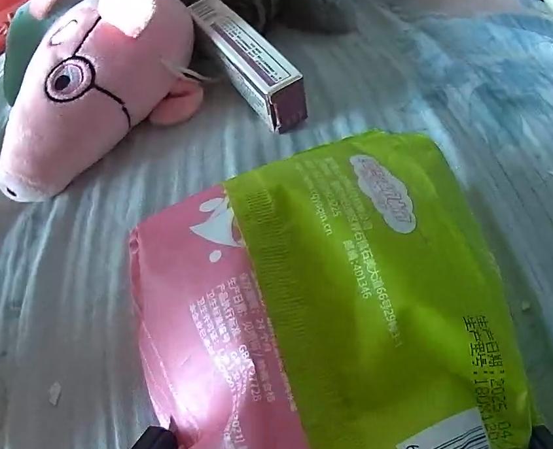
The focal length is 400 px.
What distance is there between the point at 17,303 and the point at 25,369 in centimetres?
3.5

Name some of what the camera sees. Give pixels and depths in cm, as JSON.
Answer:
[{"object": "pink pig plush", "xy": [95, 70], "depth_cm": 16.6}, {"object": "pink pack", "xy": [219, 391], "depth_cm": 8.2}, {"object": "green pack", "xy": [376, 325], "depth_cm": 8.2}]

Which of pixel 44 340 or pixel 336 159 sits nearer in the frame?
pixel 336 159

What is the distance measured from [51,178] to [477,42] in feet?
0.856

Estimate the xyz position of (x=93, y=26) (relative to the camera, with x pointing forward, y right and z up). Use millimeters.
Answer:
(163, -89, 98)

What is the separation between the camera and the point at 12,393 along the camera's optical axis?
0.416 ft

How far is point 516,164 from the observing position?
15.6 cm

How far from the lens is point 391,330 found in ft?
0.264

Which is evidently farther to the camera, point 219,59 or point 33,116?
point 219,59

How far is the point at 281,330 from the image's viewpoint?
8.4 centimetres

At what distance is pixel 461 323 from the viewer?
0.264 feet

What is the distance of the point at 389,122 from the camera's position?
0.181m

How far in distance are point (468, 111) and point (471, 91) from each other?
0.069 feet

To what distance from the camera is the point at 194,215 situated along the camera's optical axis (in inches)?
4.27

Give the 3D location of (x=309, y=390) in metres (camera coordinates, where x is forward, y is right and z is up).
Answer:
(0.077, 0.006, -0.034)

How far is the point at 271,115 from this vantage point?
17.5cm

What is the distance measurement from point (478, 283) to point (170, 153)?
0.151 meters
